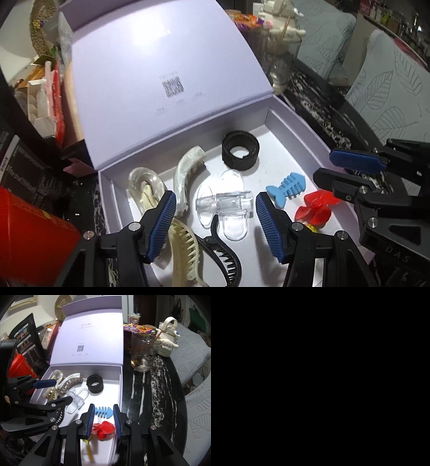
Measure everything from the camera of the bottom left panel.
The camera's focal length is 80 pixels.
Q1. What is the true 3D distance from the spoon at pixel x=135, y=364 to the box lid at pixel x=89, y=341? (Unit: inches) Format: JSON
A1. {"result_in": 6.0}

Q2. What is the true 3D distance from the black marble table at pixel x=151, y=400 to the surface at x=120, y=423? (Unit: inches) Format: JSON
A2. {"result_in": 5.9}

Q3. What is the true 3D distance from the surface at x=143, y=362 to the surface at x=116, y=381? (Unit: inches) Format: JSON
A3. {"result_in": 3.9}

